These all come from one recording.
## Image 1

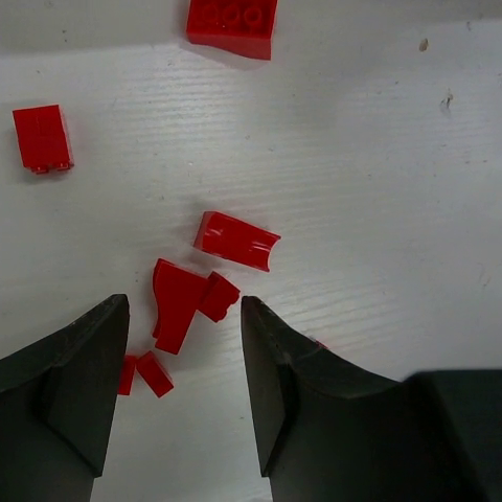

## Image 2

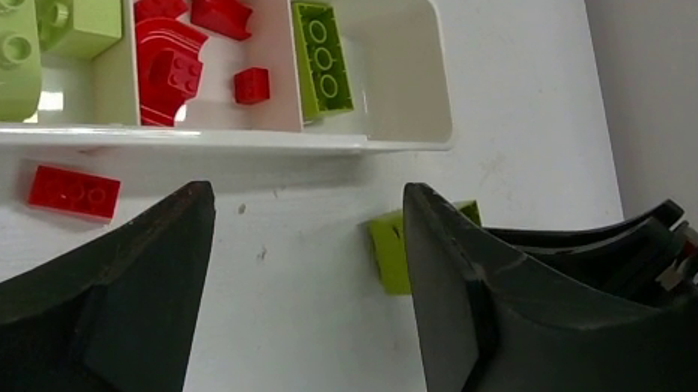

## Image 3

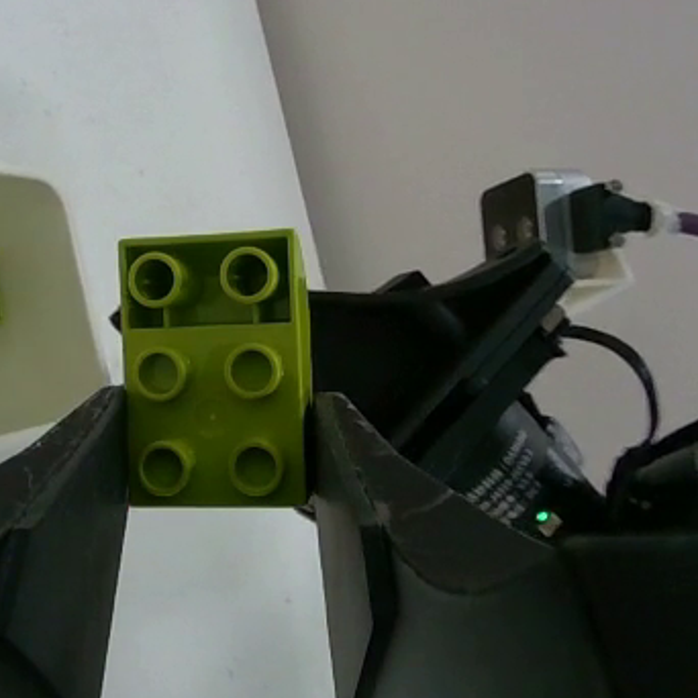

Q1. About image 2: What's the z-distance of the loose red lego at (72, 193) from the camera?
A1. The loose red lego at (72, 193) appears at a camera distance of 230 millimetres.

